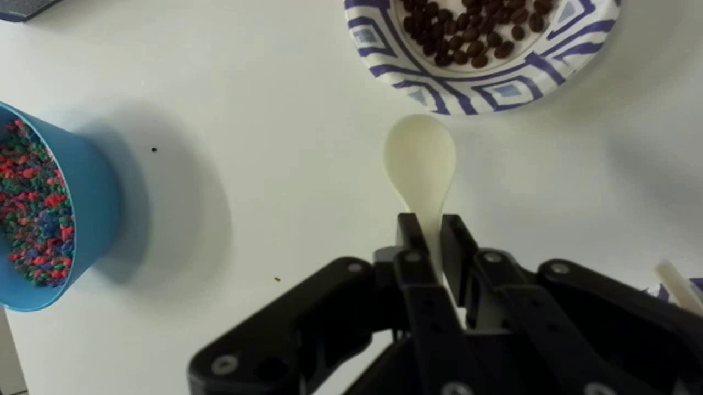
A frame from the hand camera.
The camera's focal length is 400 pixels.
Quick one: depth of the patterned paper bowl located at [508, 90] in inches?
8.8 inches
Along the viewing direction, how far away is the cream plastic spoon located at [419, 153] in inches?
7.8 inches
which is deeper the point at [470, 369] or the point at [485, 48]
the point at [485, 48]
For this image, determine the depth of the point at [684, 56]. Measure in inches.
8.5 inches
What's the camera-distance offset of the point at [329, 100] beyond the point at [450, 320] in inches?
7.7 inches
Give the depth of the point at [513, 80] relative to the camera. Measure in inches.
9.0 inches
